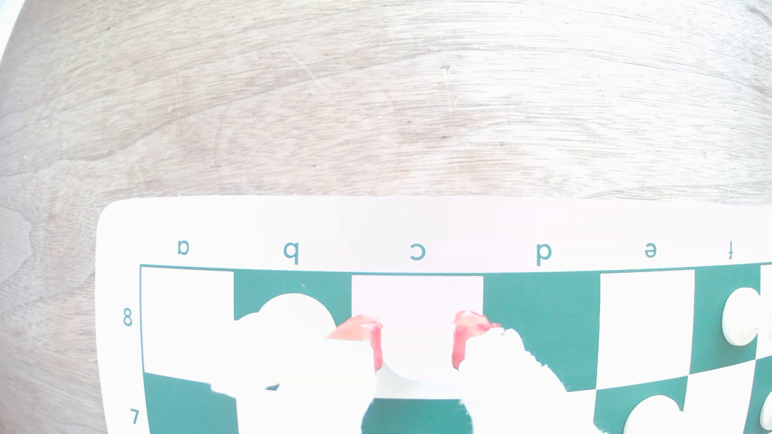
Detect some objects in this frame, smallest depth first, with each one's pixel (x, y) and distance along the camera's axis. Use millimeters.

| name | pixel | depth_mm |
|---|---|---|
| white chess piece | [742, 319] | 133 |
| green and white chessboard | [624, 301] | 140 |

